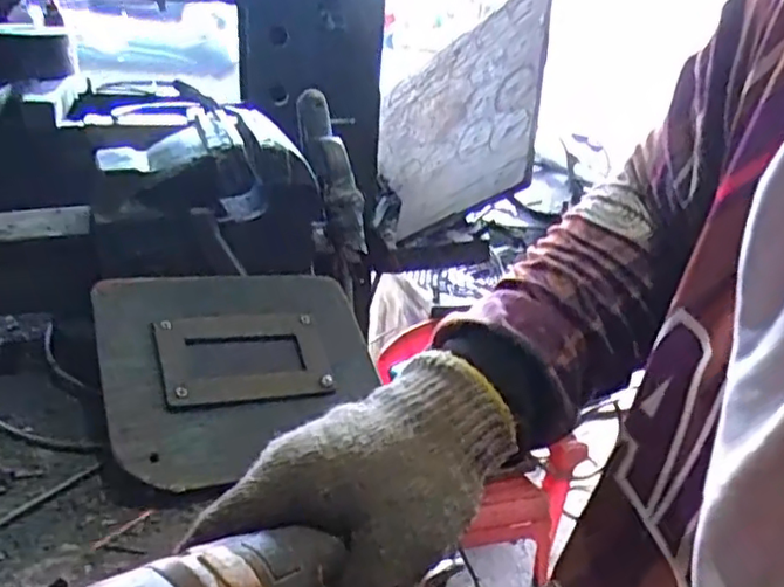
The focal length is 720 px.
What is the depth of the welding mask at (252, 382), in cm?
57.6
